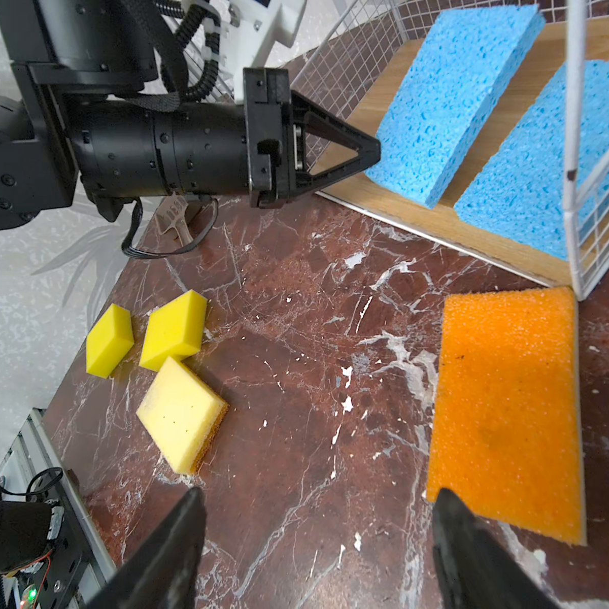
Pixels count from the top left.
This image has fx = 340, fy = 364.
If the photo were a map with north at the top, would the pale yellow sponge @ x=179, y=411 be south of the blue sponge @ x=477, y=45?
yes
Using pixel coordinates with the origin at the top-left corner, does the pale yellow sponge @ x=179, y=411 have a larger x value than the orange-faced pale foam sponge @ x=507, y=458?
no
If a second camera were placed far out along the first camera's view direction, facing back at it, which object would it see as closer, the orange-faced pale foam sponge @ x=507, y=458 or the pale yellow sponge @ x=179, y=411?
the pale yellow sponge
Would shifting the pale yellow sponge @ x=179, y=411 to the right, in the camera's view, reduce its clearance from the blue sponge @ x=477, y=45?
yes
In a depth image where larger numbers mean farther from the camera, which would have the smaller value, the pale yellow sponge @ x=179, y=411 or the orange-faced pale foam sponge @ x=507, y=458?
the orange-faced pale foam sponge
Suppose the photo is turned upside down. Does the orange-faced pale foam sponge @ x=507, y=458 end up nearer the bottom than the blue sponge @ x=477, y=45?
no
